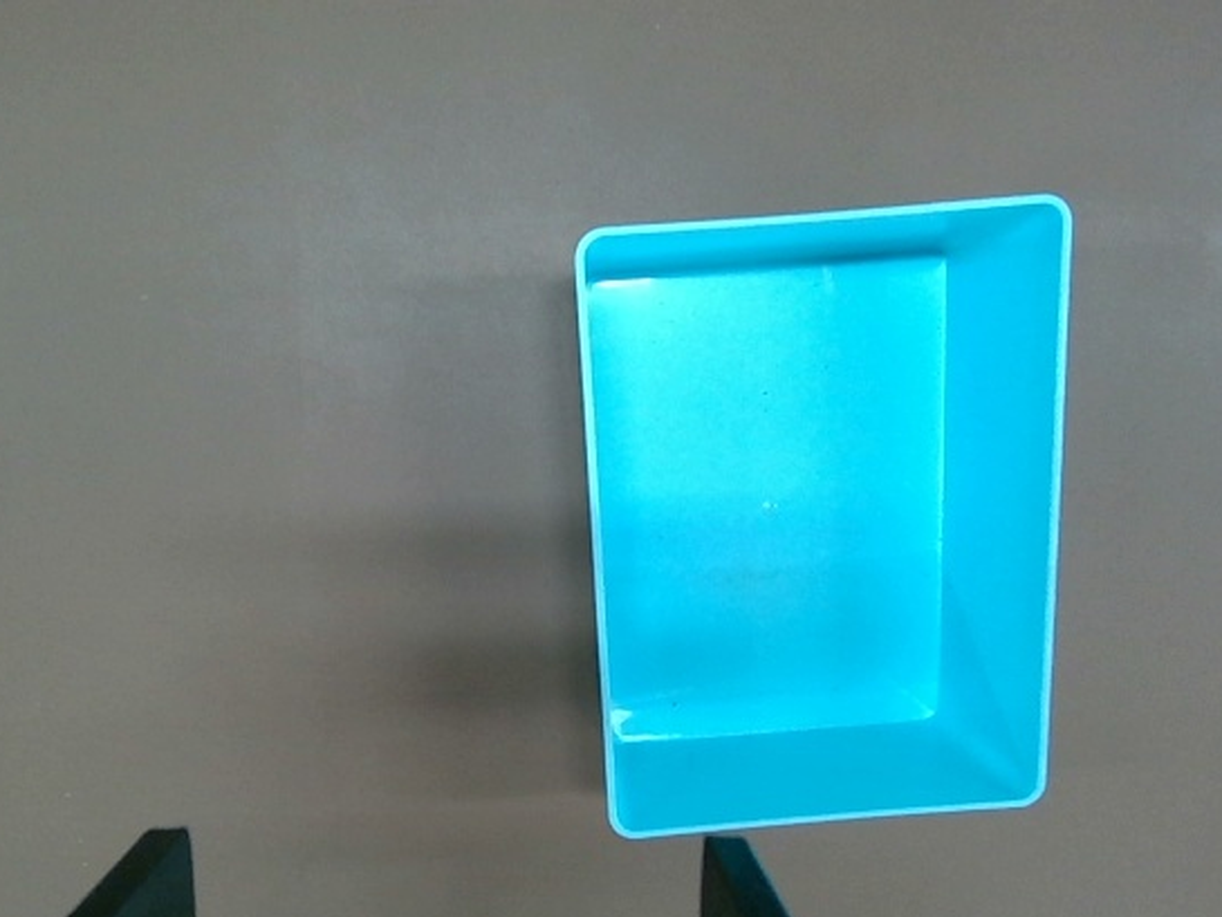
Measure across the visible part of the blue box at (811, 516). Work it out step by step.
Real size ≈ 25.4 cm
Edge pixels: (593, 530), (1059, 502)
Size in the image = √((1059 - 593)² + (530 - 502)²) = 467 px
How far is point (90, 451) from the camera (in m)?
0.53
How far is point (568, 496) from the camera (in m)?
0.54
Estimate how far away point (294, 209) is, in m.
0.51
